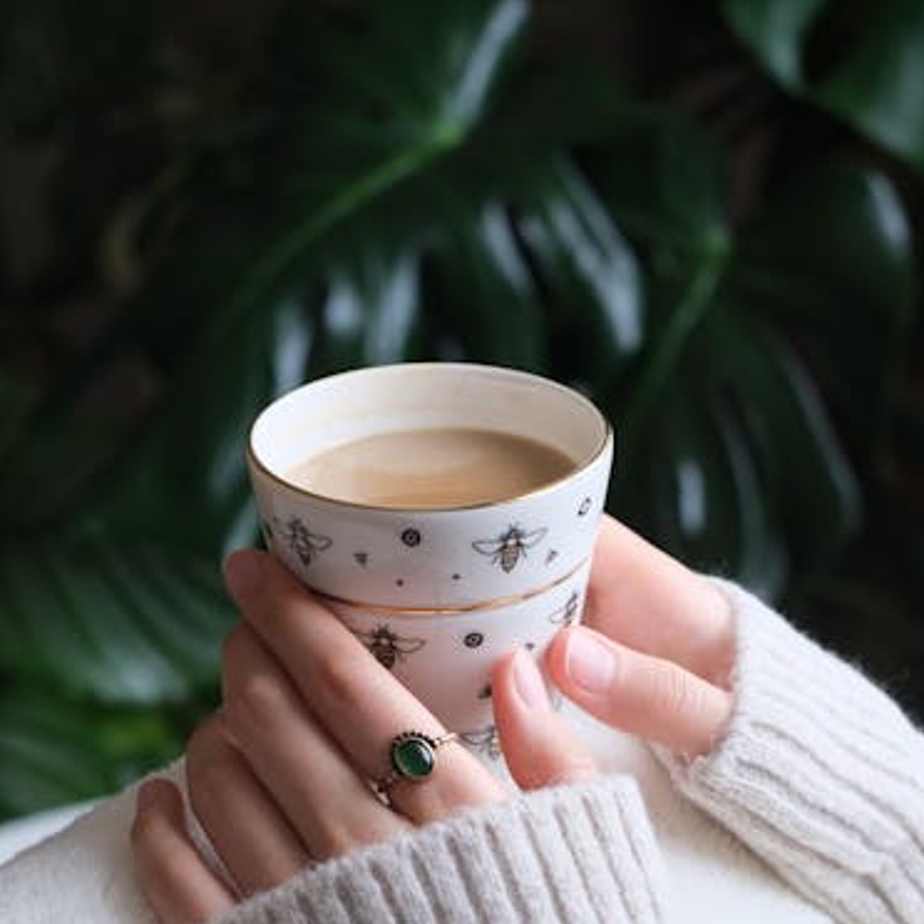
Prompt: How far is the cup rim from me, looking through this camera? (in inches) A rough figure will do.
Response: 23

Prompt: How far away from the viewer does the cup of coffee @ column 438, row 517 sit? (in inches) A rough figure will do.
Response: 22

Prompt: Where along the depth axis is the spot at column 309, row 629, counting from the camera? (in inches) A rough figure will do.
Response: 23

